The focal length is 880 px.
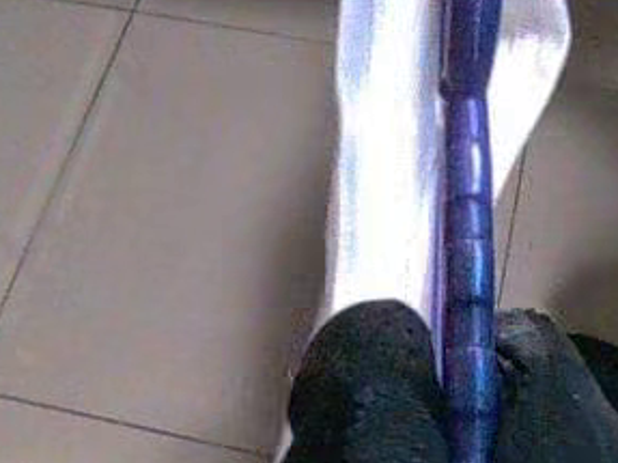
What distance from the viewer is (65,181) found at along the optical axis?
1.067m

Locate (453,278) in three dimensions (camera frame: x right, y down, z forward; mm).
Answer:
(15, 5, 92)

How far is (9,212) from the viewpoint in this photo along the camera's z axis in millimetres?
1054

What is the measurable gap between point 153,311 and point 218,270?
0.278ft

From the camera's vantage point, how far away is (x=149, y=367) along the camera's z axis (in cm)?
95.6

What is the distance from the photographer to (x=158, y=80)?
1.125 metres

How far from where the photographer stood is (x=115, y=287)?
3.281ft

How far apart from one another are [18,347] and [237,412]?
0.256 metres

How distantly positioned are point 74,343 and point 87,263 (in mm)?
96

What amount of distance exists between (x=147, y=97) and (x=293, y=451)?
3.521ft

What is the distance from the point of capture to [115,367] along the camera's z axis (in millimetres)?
959

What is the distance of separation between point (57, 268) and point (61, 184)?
0.360 feet

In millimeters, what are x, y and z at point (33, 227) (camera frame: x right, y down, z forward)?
(-320, -3, 1043)

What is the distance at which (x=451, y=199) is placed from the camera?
0.321ft

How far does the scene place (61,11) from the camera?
3.898 feet

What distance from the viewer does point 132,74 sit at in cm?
113.2

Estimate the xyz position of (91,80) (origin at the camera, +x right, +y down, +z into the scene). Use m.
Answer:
(-0.272, -0.188, 1.132)
